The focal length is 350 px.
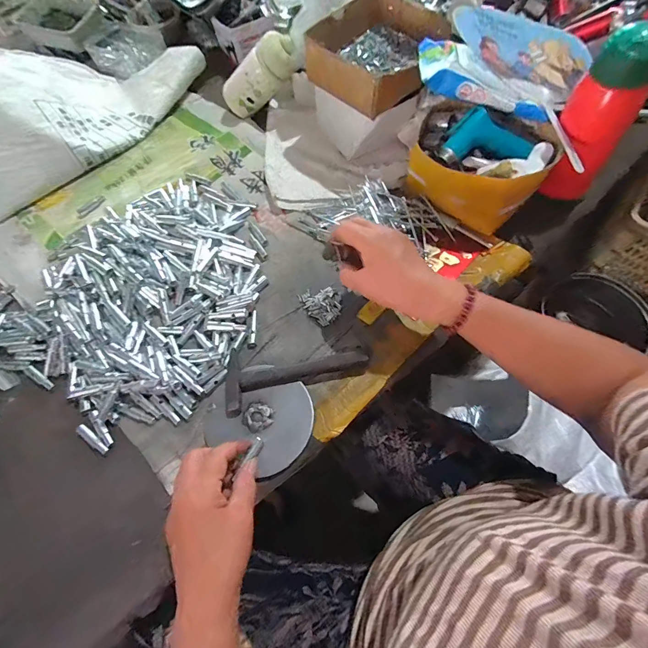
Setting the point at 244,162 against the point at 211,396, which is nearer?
the point at 211,396

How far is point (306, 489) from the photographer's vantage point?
0.772 metres

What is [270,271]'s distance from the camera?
20.24 inches

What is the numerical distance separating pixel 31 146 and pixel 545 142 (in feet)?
2.575

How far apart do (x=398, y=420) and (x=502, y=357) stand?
0.178 metres

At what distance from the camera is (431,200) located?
52.3cm

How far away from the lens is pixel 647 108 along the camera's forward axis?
60.8 centimetres

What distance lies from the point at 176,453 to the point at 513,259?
1.662 ft

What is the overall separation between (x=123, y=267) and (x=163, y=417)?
0.748 ft

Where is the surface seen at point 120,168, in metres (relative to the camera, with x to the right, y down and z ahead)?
(-0.370, -0.283, 0.634)

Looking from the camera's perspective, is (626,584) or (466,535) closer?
(626,584)

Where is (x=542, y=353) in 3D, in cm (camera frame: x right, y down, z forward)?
(22.1, 3.0, 35.3)

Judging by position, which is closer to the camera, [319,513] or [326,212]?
[326,212]

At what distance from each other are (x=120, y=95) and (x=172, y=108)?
0.440 ft

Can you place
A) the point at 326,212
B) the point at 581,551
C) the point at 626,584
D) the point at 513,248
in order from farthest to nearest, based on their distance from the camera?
the point at 326,212 > the point at 513,248 > the point at 581,551 > the point at 626,584

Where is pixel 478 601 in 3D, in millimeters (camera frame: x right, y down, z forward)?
(117, 211, 266)

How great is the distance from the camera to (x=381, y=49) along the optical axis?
578mm

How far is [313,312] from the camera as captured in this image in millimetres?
472

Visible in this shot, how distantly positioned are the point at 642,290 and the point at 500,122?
983mm

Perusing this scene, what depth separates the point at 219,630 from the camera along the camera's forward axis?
0.274 metres

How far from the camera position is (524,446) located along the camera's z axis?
0.674 m

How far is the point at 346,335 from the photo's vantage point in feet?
1.497

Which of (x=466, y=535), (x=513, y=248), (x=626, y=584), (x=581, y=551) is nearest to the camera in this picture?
(x=626, y=584)
